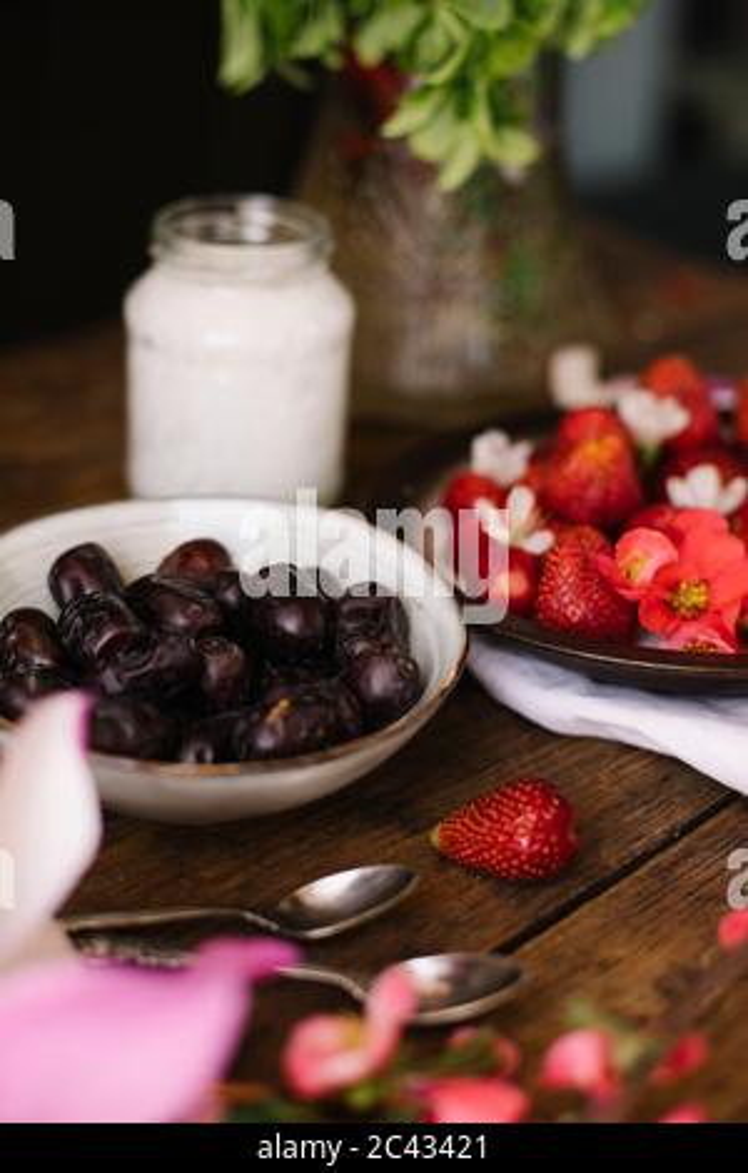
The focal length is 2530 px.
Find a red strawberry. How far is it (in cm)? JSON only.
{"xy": [512, 832], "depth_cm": 69.1}
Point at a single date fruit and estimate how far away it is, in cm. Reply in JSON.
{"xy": [153, 667], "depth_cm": 69.4}
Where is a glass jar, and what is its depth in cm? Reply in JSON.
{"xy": [238, 353], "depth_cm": 88.1}
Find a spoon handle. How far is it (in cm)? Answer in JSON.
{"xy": [163, 919], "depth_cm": 65.3}
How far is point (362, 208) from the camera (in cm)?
100.5
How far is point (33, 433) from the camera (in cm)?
100.2
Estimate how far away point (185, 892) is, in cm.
69.0
